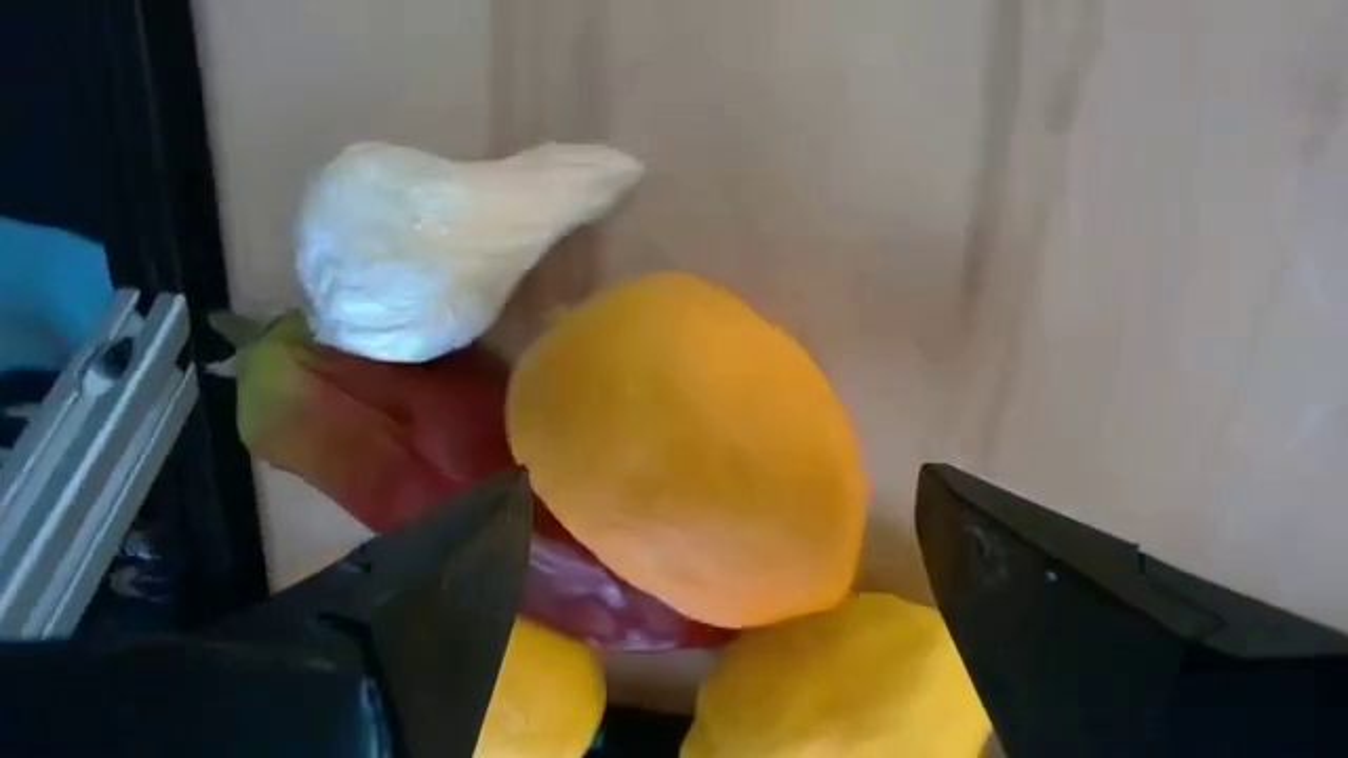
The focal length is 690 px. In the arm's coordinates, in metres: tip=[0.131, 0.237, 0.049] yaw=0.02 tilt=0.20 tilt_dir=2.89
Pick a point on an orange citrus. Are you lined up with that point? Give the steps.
Orange citrus: pixel (694, 451)
Going straight down, the gripper lands at: (743, 479)
Gap right in the image ≈ -0.009 m
Gap up in the image ≈ 0.004 m
Image right, in the arm's axes = (cos(yaw), sin(yaw)) = (cos(0.02), sin(0.02)) = (1.000, 0.020)
Image up, in the arm's axes = (-sin(yaw), cos(yaw)) = (-0.020, 1.000)
Move = gap right × image right + gap up × image up = -0.009 × (1.000, 0.020) + 0.004 × (-0.020, 1.000) = (-0.009, 0.004) m
Goal = tip + move = (0.131, 0.237) + (-0.009, 0.004) = (0.122, 0.241) m
Distance to move = √((-0.009)² + 0.004²) = 0.010 m
Lined up (within 0.02 m)? 0.010 < 0.02, so yes
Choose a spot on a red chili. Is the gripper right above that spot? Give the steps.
Red chili: pixel (403, 451)
Going straight down, the gripper lands at: (743, 479)
Gap right in the image ≈ -0.068 m
Gap up in the image ≈ -0.005 m (measured parallel to the ground, though from here the point appears above the landing spot)
Image right, in the arm's axes = (cos(yaw), sin(yaw)) = (cos(0.02), sin(0.02)) = (1.000, 0.020)
Image up, in the arm's axes = (-sin(yaw), cos(yaw)) = (-0.020, 1.000)
Move = gap right × image right + gap up × image up = -0.068 × (1.000, 0.020) + (-0.005) × (-0.020, 1.000) = (-0.068, -0.006) m
Goal = tip + move = (0.131, 0.237) + (-0.068, -0.006) = (0.063, 0.231) m
Distance to move = √((-0.068)² + (-0.006)²) = 0.068 m
Lined up (within 0.02 m)? 0.068 ≥ 0.02, so no
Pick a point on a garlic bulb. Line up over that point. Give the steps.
Garlic bulb: pixel (432, 243)
Going straight down, the gripper lands at: (743, 479)
Gap right in the image ≈ -0.057 m
Gap up in the image ≈ 0.037 m
Image right, in the arm's axes = (cos(yaw), sin(yaw)) = (cos(0.02), sin(0.02)) = (1.000, 0.020)
Image up, in the arm's axes = (-sin(yaw), cos(yaw)) = (-0.020, 1.000)
Move = gap right × image right + gap up × image up = -0.057 × (1.000, 0.020) + 0.037 × (-0.020, 1.000) = (-0.058, 0.036) m
Goal = tip + move = (0.131, 0.237) + (-0.058, 0.036) = (0.073, 0.273) m
Distance to move = √((-0.058)² + 0.036²) = 0.068 m
Already lined up (within 0.02 m)? 0.068 ≥ 0.02, so no
